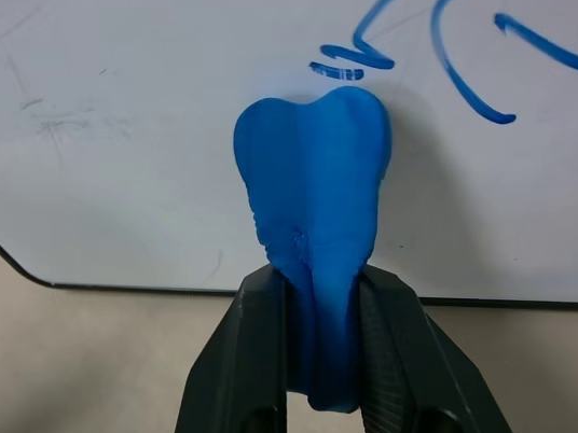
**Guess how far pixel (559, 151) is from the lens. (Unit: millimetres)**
Around 103 millimetres

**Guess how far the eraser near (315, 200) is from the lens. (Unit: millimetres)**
Around 90 millimetres

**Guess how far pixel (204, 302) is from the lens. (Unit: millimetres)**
Around 175 millimetres

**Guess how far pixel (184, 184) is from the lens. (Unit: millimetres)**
Around 126 millimetres

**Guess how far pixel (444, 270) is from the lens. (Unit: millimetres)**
Around 136 millimetres

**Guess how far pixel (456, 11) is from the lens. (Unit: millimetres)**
Around 86 millimetres

